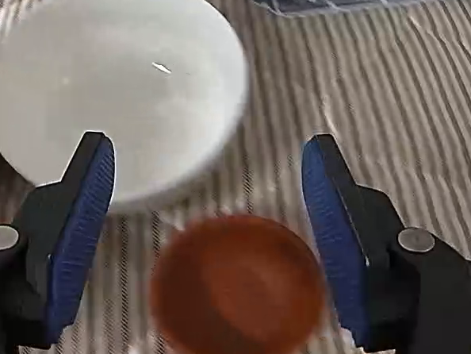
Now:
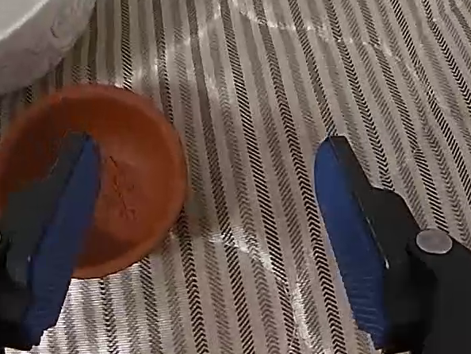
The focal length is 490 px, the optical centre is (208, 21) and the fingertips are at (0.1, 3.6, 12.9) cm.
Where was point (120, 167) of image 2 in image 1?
[250, 279]
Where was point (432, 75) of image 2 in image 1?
out of view
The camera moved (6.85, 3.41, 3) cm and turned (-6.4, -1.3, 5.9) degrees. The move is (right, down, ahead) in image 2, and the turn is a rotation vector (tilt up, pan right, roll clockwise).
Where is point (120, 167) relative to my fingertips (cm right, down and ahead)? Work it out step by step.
In image 1: (250, 279)
Lens distortion: too large to triangulate
Estimated depth ≈ 17.8 cm
Right of the camera ≈ -3.3 cm
Down from the camera ≈ 5.5 cm
Offset = (right, down, depth) − fingertips = (-3.3, 5.5, 17.8) − (0.1, 3.6, 12.9) = (-3.4, 1.9, 4.9) cm
Would the fingertips close on that exact spot? no
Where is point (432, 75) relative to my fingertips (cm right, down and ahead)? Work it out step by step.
In image 1: out of view, so can't triangulate
Estimated depth ≈ 19.9 cm
Right of the camera ≈ 9.9 cm
Down from the camera ≈ 2.4 cm
Offset = (right, down, depth) − fingertips = (9.9, 2.4, 19.9) − (0.1, 3.6, 12.9) = (9.8, -1.2, 7.0) cm
Would the fingertips close on that exact spot? no
